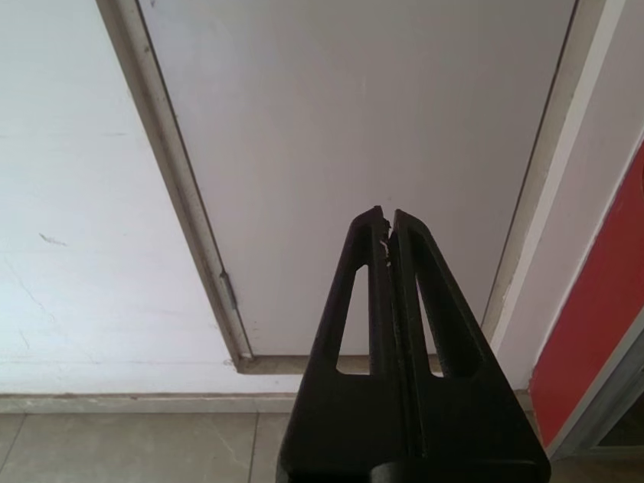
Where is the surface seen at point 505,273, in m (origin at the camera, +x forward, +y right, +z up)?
(0.914, 0.343, -0.059)

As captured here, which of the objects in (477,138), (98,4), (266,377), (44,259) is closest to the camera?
(98,4)

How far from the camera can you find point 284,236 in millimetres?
865

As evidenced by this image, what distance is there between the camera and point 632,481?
3.543 feet

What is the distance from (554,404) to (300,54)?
31.92 inches

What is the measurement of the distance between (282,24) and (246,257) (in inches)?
17.03

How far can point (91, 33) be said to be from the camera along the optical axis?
0.583 m

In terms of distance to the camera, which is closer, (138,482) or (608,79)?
(608,79)

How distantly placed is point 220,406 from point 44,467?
0.441 m

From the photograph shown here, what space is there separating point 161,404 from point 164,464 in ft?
0.461

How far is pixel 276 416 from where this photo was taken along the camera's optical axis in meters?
1.256

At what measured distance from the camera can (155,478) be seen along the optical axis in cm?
118.4

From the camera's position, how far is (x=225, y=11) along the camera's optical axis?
1.933ft

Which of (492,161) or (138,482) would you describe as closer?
(492,161)

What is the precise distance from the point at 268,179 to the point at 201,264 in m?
0.228

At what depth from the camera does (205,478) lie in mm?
1177

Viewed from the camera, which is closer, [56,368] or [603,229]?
[603,229]

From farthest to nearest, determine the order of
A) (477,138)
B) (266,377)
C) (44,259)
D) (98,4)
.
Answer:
1. (266,377)
2. (44,259)
3. (477,138)
4. (98,4)

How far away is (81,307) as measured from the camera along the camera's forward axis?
3.240 feet

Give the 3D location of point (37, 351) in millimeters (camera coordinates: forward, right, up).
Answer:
(1119, -628, -243)

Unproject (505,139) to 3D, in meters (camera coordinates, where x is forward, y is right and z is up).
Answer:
(0.704, 0.264, 0.147)

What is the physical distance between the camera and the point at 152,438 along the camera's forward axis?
1248 mm

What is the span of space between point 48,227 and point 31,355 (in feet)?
1.520
